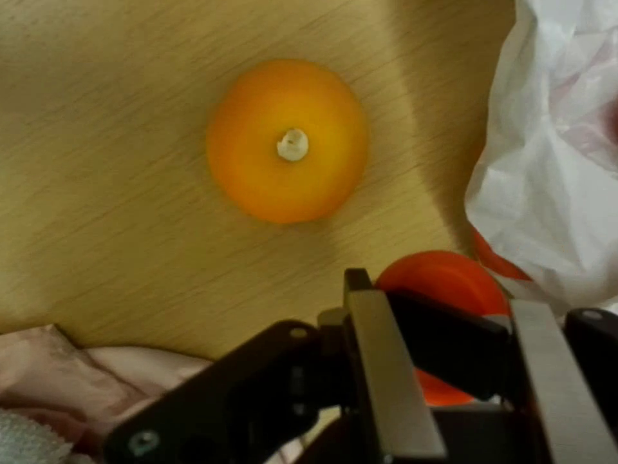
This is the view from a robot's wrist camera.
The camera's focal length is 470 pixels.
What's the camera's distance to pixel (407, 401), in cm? 8.8 centimetres
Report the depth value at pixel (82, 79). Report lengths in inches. 9.6 inches
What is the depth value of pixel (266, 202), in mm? 211 millimetres
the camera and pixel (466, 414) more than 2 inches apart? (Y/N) Y
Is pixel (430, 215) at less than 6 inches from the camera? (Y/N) N
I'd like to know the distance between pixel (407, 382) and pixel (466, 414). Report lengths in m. 0.014 metres
